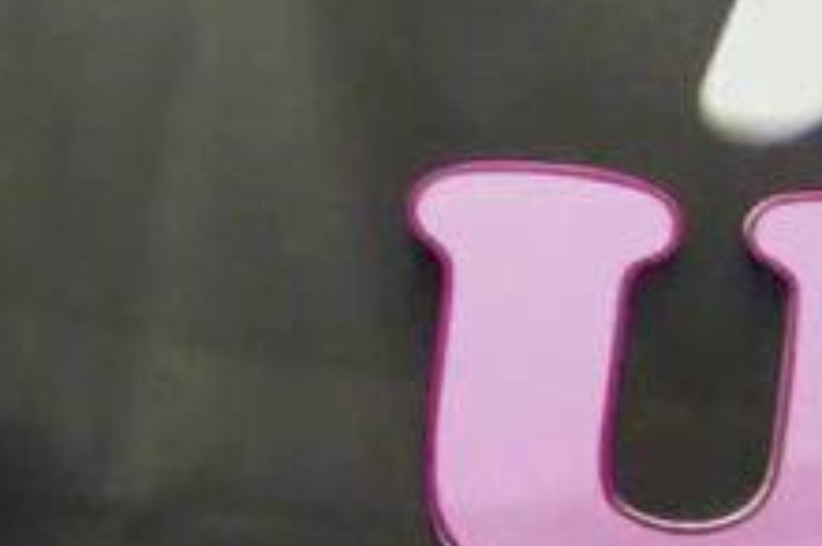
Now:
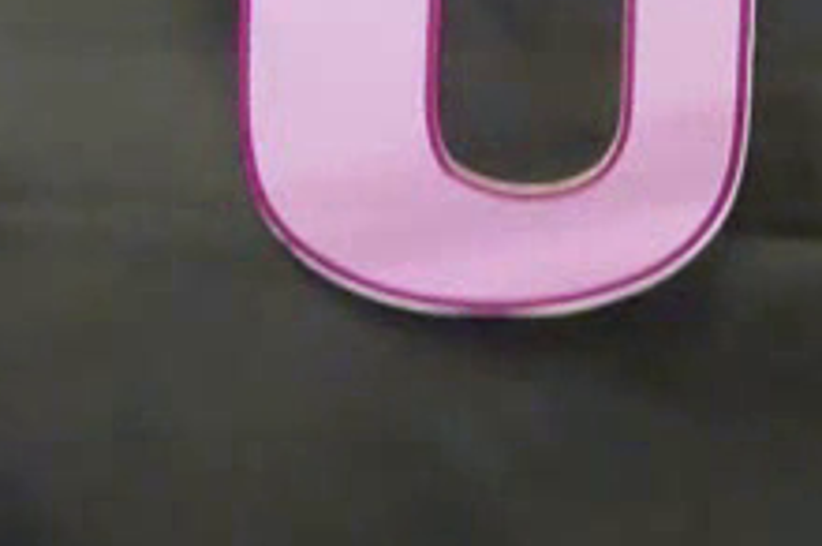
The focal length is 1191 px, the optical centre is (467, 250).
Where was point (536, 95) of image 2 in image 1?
[696, 439]
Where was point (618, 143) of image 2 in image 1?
[766, 488]
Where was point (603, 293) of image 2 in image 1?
out of view
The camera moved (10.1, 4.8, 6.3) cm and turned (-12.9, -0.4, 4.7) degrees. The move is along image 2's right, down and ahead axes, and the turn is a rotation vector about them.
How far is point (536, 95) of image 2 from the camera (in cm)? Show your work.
Match in image 1: (696, 439)
Lens distortion: too large to triangulate
Depth by eye ≈ 57.7 cm
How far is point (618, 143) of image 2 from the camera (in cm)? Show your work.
Match in image 1: (766, 488)
Lens distortion: too large to triangulate
Depth by eye ≈ 58.0 cm
